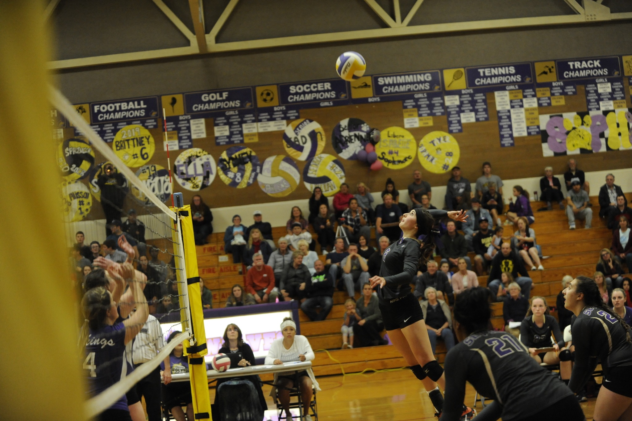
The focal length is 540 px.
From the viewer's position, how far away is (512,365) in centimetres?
303

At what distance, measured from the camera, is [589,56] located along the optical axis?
16922mm

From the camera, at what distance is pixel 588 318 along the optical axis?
4281 millimetres

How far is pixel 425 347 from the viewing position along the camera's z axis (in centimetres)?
529

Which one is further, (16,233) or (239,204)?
(239,204)

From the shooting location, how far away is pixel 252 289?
1238 centimetres

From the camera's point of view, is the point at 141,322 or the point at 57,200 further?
the point at 141,322

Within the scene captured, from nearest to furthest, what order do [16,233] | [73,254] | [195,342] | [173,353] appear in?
1. [16,233]
2. [73,254]
3. [195,342]
4. [173,353]

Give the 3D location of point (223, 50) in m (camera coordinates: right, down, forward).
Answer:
(-2.73, -4.70, 16.03)

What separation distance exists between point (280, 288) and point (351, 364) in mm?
2427

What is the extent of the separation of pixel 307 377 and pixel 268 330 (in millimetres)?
2009

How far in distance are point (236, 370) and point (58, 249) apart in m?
5.99

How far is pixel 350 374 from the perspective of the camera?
1102cm

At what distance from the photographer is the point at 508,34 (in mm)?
16812

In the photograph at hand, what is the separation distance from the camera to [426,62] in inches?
654

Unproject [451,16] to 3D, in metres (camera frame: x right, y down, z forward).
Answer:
(4.14, -5.96, 16.70)

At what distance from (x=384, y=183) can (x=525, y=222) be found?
13.9ft

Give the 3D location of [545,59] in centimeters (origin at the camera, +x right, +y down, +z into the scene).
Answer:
(712, -466, 1686)

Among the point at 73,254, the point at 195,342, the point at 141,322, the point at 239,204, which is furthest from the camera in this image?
the point at 239,204

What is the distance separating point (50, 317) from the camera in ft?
3.29

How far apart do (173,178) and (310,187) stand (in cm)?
404

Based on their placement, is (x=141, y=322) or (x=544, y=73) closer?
(x=141, y=322)

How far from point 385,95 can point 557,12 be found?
5.98 m
